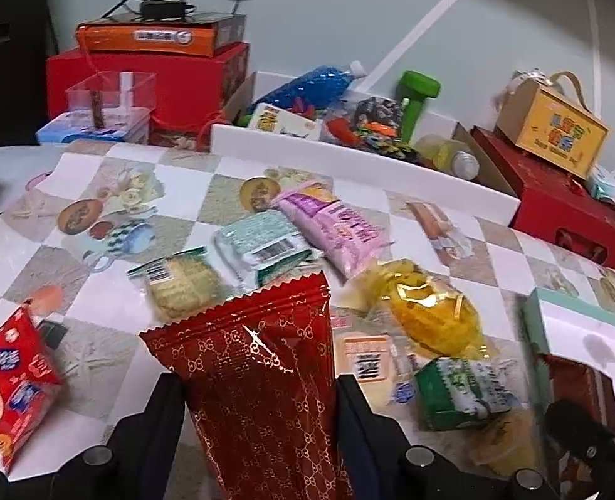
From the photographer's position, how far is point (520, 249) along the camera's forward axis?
42.3 centimetres

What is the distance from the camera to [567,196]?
1.796ft

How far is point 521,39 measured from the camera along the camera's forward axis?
58.6 centimetres

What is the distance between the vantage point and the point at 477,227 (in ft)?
1.406

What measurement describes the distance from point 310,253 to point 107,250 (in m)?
0.167

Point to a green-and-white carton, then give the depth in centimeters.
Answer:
(466, 394), 20.9 centimeters

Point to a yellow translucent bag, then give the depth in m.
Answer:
(435, 312), 0.261 m

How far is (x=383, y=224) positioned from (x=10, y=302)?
34.2 cm

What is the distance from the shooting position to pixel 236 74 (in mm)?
587

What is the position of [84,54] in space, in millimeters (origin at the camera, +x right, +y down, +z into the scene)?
(-332, -319, 475)

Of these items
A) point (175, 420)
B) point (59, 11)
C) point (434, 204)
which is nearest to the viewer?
point (175, 420)

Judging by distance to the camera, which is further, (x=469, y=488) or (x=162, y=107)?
(x=162, y=107)

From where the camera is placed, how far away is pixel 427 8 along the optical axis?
58.5cm

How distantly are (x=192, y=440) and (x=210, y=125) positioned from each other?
14.12 inches

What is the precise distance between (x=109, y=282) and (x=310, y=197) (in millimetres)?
181

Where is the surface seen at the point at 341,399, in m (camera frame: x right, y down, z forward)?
(0.011, 0.043, 0.106)

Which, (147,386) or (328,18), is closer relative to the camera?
(147,386)

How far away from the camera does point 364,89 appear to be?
69.5 centimetres

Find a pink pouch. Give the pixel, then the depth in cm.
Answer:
(335, 224), 31.8 cm

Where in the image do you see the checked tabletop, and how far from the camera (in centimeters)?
(106,344), 22.1 centimeters

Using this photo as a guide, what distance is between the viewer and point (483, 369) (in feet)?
0.783
